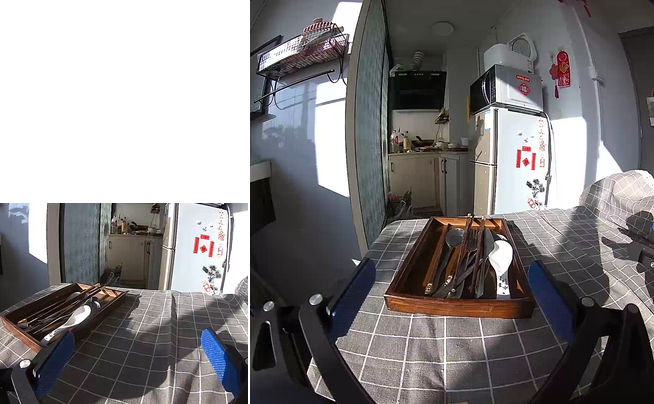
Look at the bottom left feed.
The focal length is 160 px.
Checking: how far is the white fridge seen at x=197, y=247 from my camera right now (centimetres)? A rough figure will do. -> 82 centimetres
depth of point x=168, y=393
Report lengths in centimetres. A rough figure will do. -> 17 centimetres
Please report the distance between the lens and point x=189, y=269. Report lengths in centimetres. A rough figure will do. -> 88 centimetres
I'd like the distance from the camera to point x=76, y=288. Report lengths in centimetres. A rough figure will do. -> 48 centimetres
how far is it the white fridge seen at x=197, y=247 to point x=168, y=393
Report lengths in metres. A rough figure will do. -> 0.87 metres
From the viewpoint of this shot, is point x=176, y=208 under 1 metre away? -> Yes
